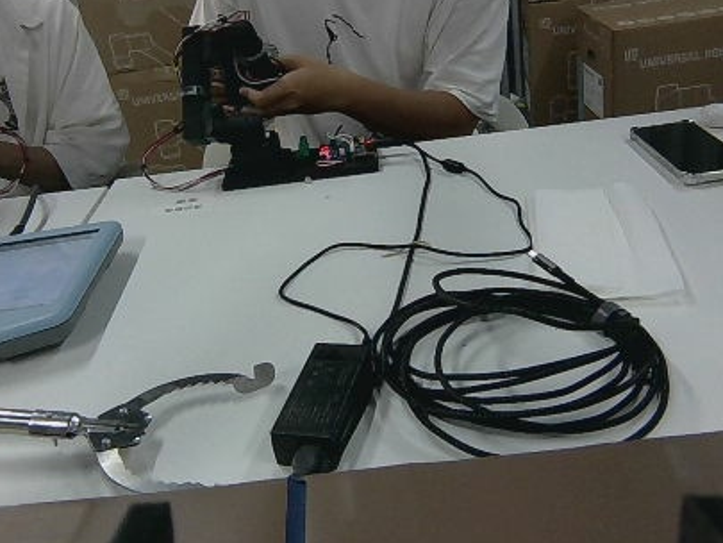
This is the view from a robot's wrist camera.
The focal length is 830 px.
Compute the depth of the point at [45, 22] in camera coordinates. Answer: 4 feet
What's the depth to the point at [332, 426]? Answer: 2 feet
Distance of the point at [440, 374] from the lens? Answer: 2 feet
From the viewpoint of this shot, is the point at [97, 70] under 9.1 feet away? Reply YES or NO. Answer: YES
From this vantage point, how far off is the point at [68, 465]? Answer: 2 feet
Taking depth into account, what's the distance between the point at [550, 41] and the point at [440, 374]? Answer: 8 feet
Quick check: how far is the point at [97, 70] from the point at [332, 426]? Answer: 3 feet
